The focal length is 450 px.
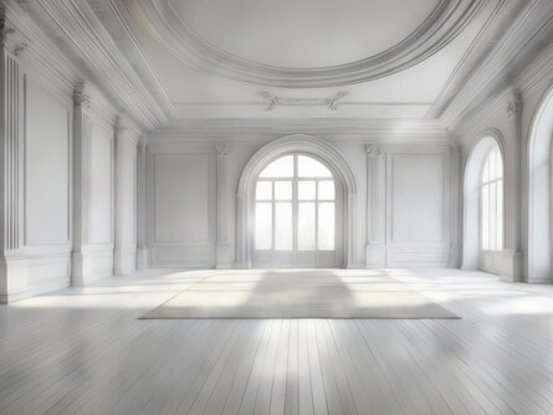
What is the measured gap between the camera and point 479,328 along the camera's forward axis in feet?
14.3

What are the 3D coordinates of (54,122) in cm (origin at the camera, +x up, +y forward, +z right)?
(143, 782, -370)

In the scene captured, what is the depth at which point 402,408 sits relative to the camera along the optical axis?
2.45m

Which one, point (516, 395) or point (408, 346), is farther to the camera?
point (408, 346)

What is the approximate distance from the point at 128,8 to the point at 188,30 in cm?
112

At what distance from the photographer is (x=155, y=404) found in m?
2.59

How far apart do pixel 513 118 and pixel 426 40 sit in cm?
255

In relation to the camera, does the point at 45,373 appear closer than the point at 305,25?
Yes

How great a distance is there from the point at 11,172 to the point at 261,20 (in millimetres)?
4196

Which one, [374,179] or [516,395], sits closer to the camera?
[516,395]

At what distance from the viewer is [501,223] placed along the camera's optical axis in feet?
32.3

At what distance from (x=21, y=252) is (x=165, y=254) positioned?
18.9ft

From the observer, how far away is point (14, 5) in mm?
5991

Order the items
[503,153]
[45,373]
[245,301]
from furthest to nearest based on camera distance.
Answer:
[503,153], [245,301], [45,373]

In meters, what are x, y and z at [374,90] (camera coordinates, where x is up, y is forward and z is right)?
(2.55, 9.61, 2.14)

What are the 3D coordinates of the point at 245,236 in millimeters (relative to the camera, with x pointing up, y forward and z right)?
(-797, 12370, -829)

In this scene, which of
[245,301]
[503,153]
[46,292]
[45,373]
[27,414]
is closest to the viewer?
[27,414]

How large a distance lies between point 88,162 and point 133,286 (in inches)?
102

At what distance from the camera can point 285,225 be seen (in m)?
12.7

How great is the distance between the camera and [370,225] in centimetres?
1215

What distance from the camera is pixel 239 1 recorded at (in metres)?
6.43

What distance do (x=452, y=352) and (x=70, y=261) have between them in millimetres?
7089

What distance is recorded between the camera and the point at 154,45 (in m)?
7.64
